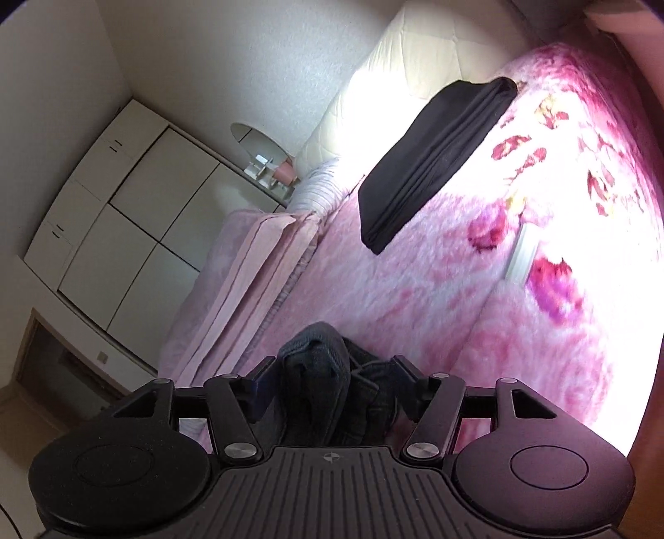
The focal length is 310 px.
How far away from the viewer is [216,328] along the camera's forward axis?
2.886ft

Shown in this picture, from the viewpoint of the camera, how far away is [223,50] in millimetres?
1120

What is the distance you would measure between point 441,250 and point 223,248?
792mm

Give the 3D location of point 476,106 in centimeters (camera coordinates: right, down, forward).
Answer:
(21.3, -24.8, 33.7)

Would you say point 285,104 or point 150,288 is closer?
point 285,104

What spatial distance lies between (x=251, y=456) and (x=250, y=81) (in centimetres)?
165.3

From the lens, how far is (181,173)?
2.126 meters

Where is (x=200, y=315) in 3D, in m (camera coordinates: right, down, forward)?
(-0.384, 0.096, 0.908)

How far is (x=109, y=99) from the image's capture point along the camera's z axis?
5.602 feet

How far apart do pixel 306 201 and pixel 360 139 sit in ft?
0.952

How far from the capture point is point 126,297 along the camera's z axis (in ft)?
6.627

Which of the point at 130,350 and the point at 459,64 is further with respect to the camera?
the point at 130,350

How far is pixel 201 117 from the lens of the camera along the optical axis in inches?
70.64

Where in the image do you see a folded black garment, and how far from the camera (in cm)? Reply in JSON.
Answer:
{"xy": [432, 162], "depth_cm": 39.3}

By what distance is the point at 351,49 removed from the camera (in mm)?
864

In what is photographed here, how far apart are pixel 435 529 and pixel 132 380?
2623 mm

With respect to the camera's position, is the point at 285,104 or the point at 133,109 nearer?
the point at 285,104

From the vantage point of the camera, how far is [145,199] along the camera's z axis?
204.0 centimetres
